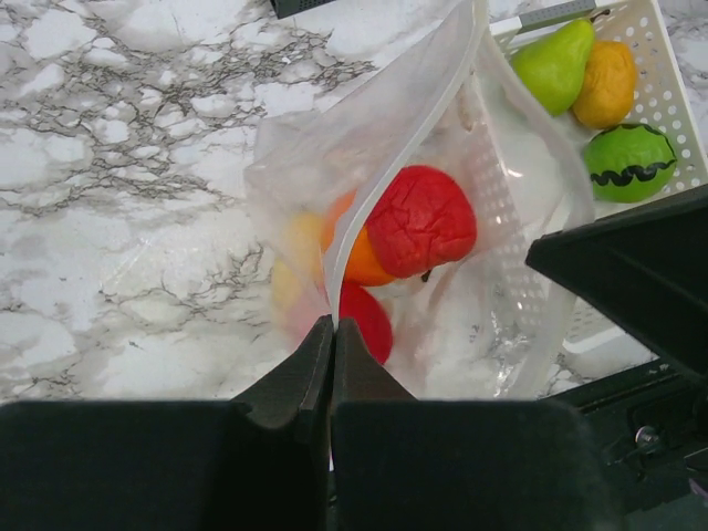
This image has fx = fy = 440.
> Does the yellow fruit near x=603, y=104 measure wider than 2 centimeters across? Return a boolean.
True
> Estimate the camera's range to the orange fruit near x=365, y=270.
29.3 centimeters.
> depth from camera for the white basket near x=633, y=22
42.2 centimeters.
